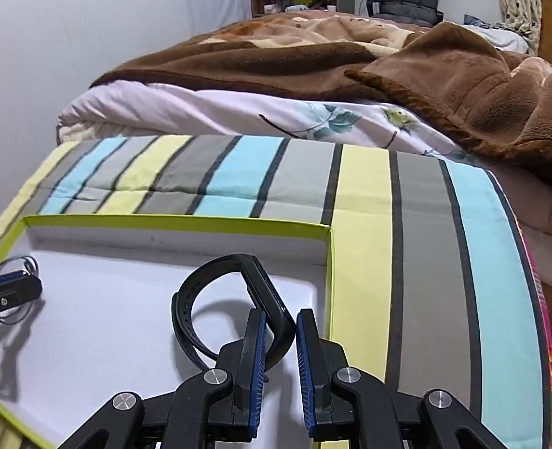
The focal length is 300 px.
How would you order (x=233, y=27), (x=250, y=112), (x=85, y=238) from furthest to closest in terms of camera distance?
(x=233, y=27) > (x=250, y=112) > (x=85, y=238)

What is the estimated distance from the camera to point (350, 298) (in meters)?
0.164

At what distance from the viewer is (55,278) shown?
0.620ft

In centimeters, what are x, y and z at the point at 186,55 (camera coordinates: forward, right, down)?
(60.0, -21.1, -40.4)

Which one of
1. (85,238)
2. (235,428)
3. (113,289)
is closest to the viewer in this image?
(235,428)

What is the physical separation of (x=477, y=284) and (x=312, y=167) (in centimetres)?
15.9

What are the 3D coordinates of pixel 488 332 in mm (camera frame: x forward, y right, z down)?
(134, 126, 61)

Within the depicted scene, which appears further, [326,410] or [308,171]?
[308,171]

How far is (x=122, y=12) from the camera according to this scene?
1034 mm

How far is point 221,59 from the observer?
56.1 cm

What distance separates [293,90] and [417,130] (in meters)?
0.241

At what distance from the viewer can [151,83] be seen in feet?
1.745

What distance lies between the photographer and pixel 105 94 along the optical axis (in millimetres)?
521

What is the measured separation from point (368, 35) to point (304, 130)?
2.087 ft

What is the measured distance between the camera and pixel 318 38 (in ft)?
2.396

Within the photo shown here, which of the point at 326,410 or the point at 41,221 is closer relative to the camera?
the point at 326,410

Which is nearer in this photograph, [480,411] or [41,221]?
[480,411]

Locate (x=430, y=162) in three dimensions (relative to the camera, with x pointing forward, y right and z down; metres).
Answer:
(0.249, 0.145, -0.061)

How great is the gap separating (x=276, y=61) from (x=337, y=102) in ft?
0.651

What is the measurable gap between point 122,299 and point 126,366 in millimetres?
47

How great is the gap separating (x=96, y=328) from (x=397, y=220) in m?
0.220

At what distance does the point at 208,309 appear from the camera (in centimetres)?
16.5

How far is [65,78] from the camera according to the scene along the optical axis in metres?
0.942
